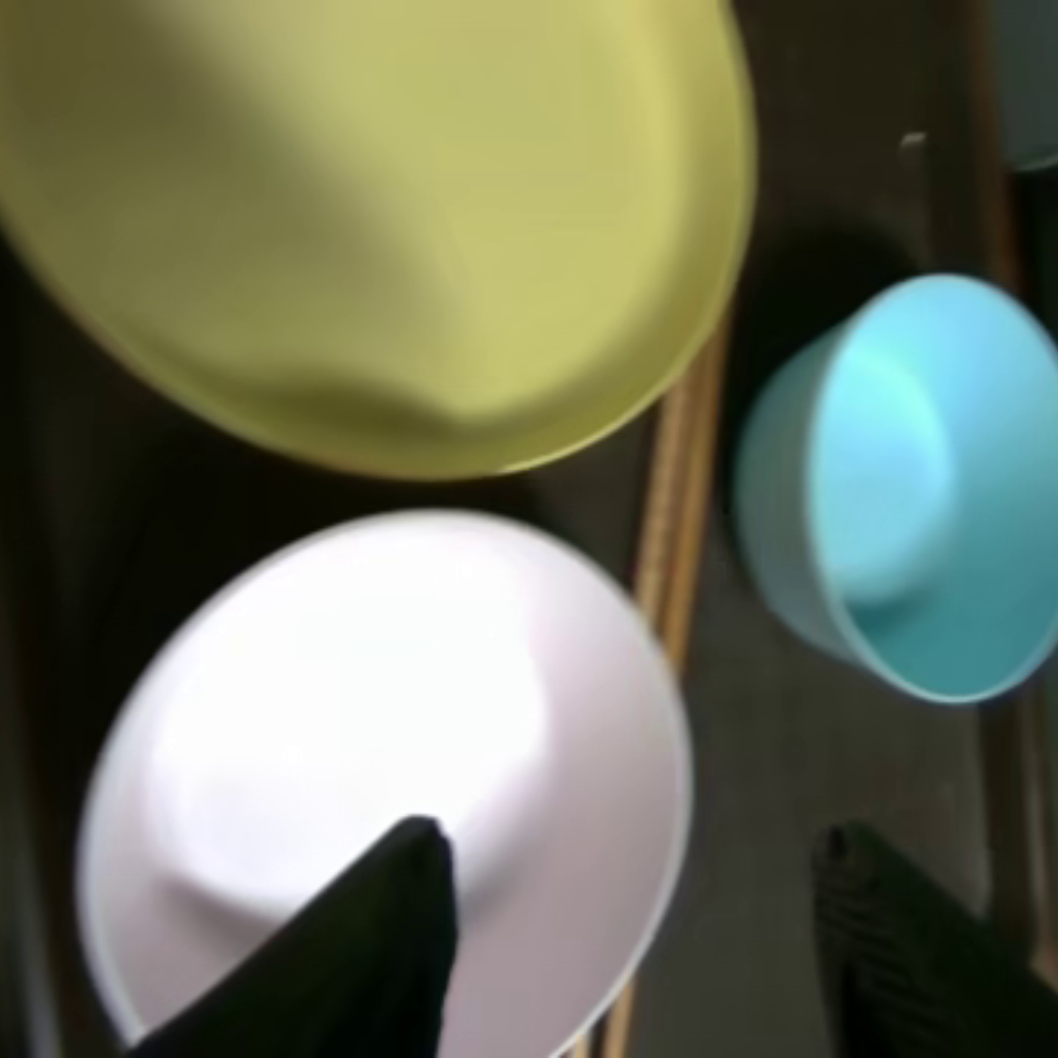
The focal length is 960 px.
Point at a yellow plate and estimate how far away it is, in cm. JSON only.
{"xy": [377, 210], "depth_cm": 22.9}
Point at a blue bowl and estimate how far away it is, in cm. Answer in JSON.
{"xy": [912, 459], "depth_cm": 32.1}
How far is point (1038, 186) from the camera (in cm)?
35.0
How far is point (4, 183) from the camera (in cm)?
17.7
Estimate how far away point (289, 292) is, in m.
0.218
